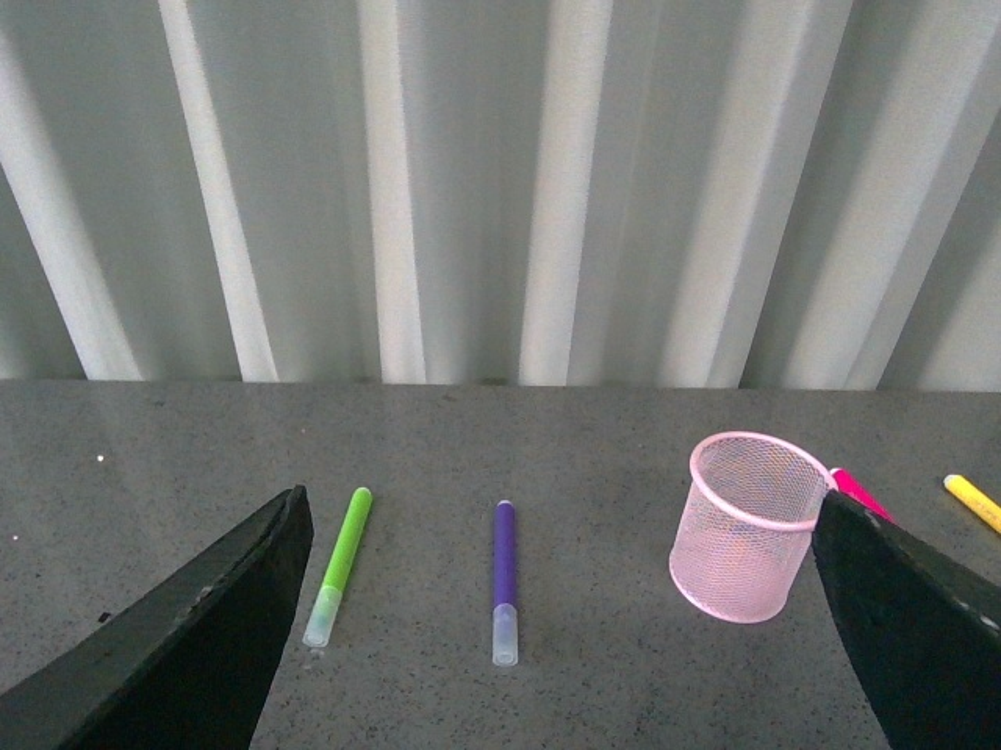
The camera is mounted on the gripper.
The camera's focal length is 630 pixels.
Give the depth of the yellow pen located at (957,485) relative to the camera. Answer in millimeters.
Roughly 539mm
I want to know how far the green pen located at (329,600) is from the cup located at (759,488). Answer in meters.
Roughly 0.30m
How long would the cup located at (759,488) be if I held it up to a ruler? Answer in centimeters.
Roughly 13cm
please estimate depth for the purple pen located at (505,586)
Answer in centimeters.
Roughly 42cm
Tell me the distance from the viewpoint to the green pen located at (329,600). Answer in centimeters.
Roughly 40cm
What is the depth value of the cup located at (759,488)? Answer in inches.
Roughly 17in
